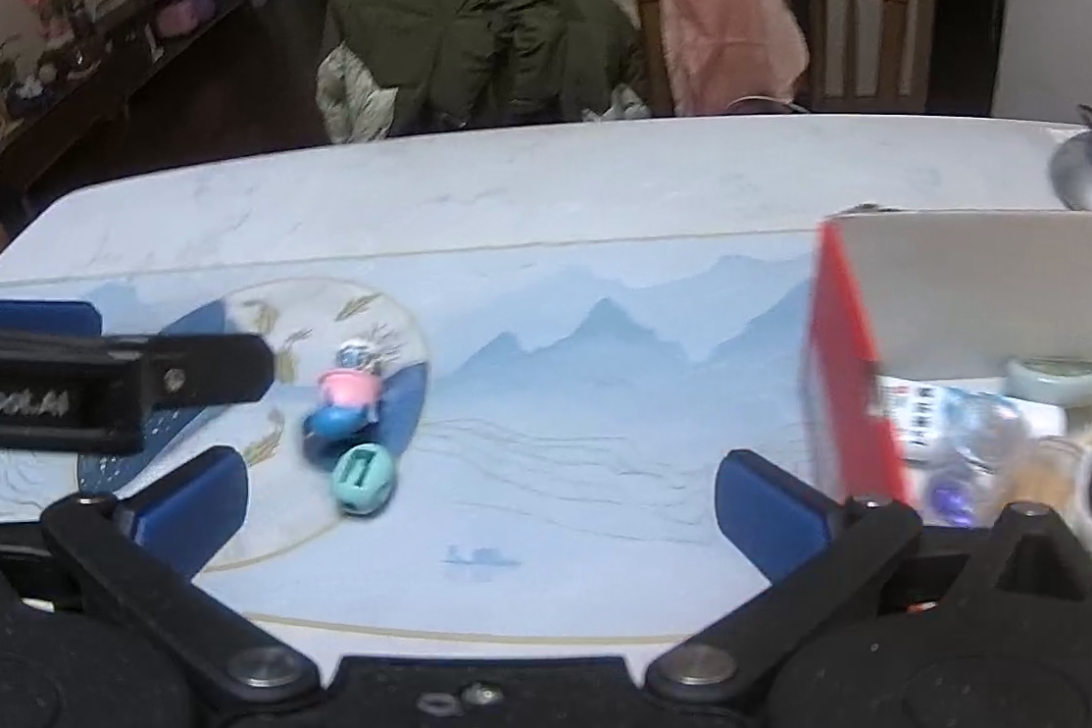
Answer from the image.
Input: Could you tell me the width of the toy at (366, 472), in mm? Digits only.
Output: 33
Input: How far does the camera sit from the cloth at (731, 33), in mm? Digits only.
Output: 1067
